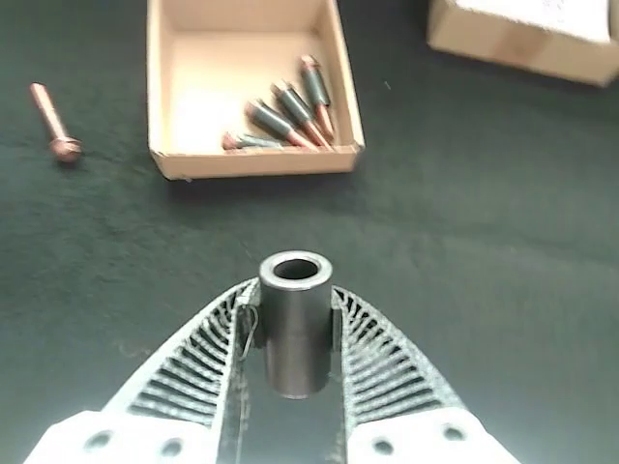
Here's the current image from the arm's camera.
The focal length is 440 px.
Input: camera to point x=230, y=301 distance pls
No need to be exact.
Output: Approx. 12 cm
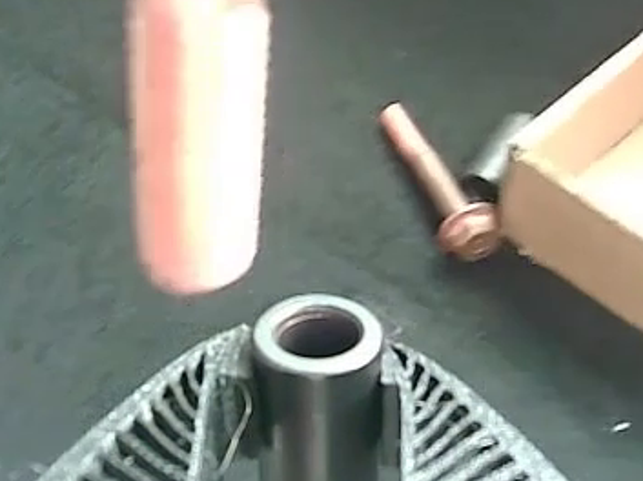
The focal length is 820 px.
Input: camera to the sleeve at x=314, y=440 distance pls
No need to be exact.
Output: Approx. 12 cm
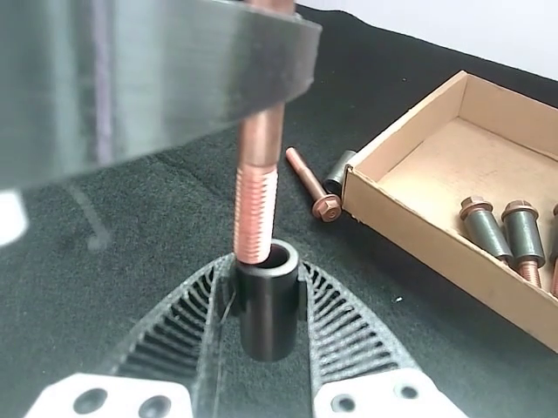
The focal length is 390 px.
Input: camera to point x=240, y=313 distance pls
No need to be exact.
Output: Approx. 13 cm
